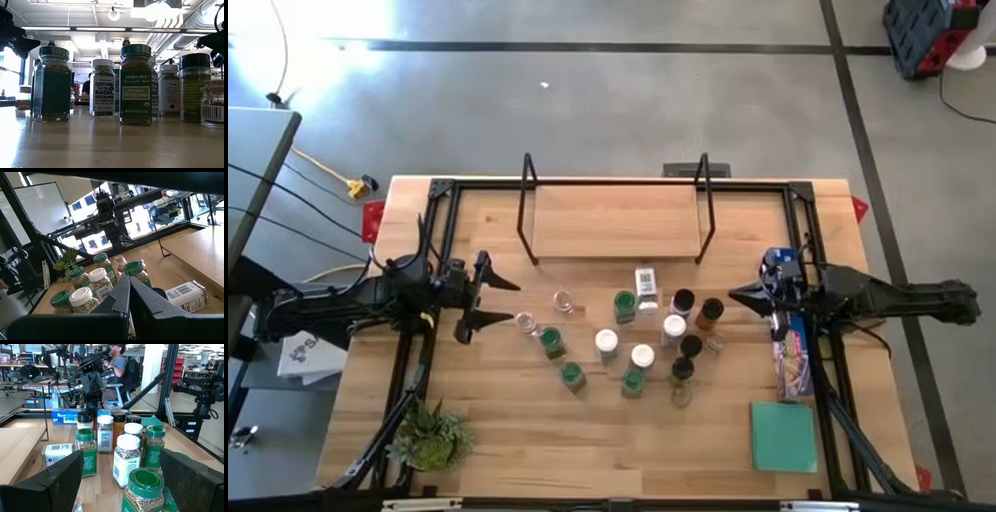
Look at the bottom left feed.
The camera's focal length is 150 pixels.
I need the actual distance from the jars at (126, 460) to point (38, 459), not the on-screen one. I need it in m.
0.256
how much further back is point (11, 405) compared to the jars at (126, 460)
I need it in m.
3.149
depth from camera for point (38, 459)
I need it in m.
0.407
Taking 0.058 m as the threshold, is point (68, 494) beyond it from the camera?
Yes
